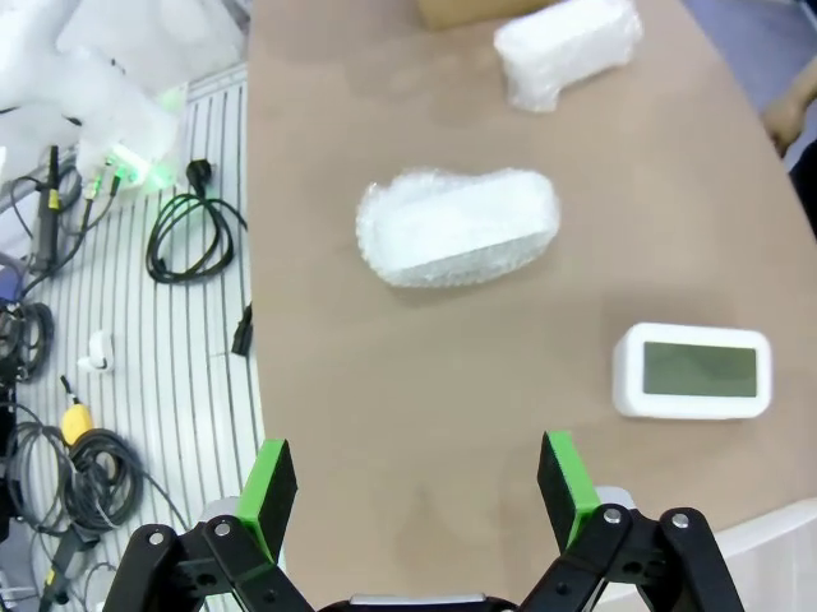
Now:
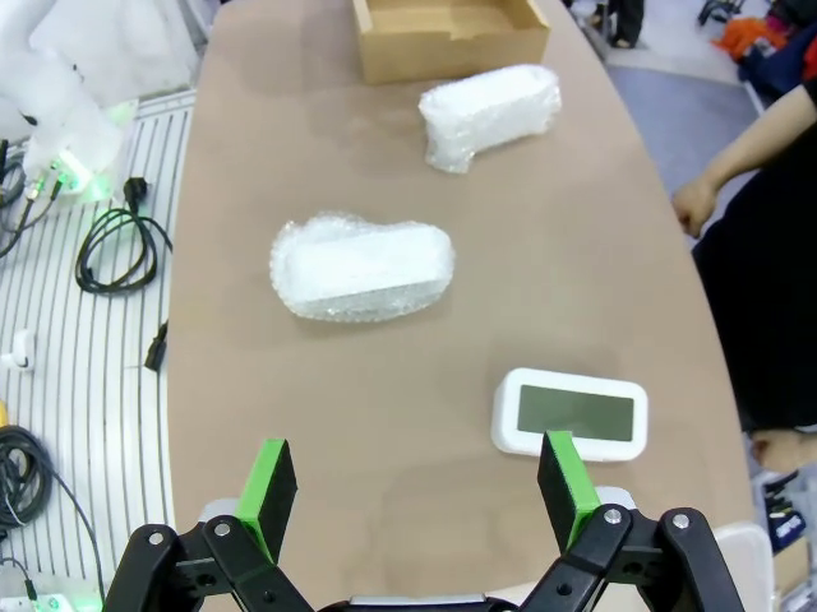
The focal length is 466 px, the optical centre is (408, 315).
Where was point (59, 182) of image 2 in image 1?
[117, 178]
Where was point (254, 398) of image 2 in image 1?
[353, 378]
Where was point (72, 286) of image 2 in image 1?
[144, 279]
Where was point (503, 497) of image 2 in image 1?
[626, 465]
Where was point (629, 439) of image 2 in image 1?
[754, 394]
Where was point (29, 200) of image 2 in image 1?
[89, 200]
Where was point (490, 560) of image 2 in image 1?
hidden
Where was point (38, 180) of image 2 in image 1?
[95, 179]
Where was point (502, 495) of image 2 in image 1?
[625, 462]
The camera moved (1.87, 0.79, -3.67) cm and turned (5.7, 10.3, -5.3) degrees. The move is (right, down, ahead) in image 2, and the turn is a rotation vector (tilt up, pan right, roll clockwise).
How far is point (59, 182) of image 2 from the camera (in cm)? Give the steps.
In image 1: (117, 178)
Lens distortion: too large to triangulate
Estimated depth ≈ 59.7 cm
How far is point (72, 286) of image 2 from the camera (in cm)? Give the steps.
In image 1: (144, 279)
Lens distortion: too large to triangulate
Estimated depth ≈ 59.2 cm
